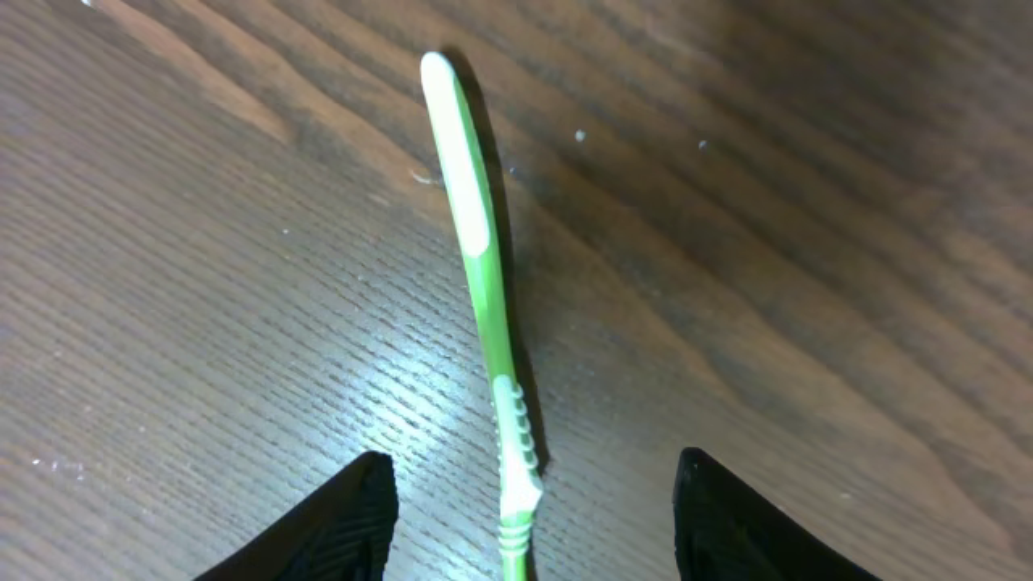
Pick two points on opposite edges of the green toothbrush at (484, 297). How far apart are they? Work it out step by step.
Actual size ~ 13.5 cm
Endpoints: (444, 56), (526, 550)
Size in the image = sqrt((526 - 444)**2 + (550 - 56)**2) = 501 px
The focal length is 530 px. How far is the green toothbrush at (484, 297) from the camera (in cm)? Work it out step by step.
Distance = focal length * actual size / size in the image = 530 * 13.5 / 501 = 14.3 cm
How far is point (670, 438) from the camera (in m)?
0.146
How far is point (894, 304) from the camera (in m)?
0.137
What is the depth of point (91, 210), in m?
0.151
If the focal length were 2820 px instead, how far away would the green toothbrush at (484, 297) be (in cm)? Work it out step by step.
Distance = focal length * actual size / size in the image = 2820 * 13.5 / 501 = 76.0 cm
